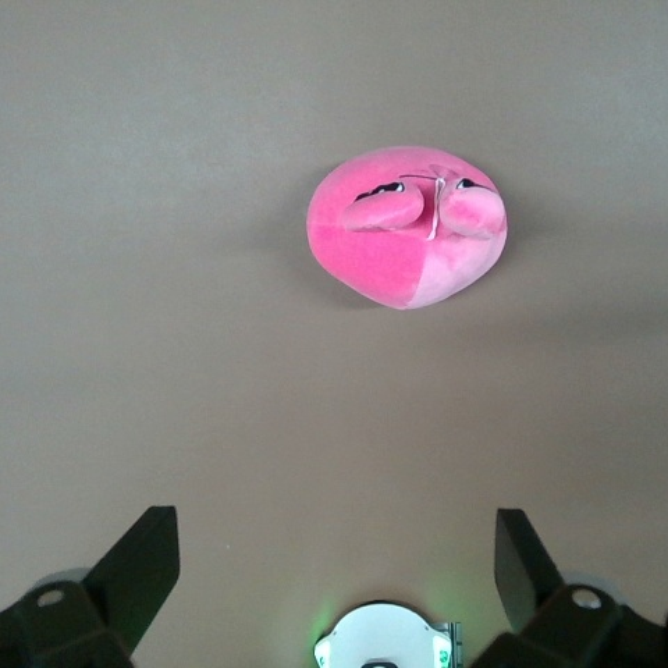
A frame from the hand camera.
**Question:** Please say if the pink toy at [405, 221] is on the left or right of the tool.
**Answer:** right

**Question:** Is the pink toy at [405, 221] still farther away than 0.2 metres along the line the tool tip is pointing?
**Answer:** Yes

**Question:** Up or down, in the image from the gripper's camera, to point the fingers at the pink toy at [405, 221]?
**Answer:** up

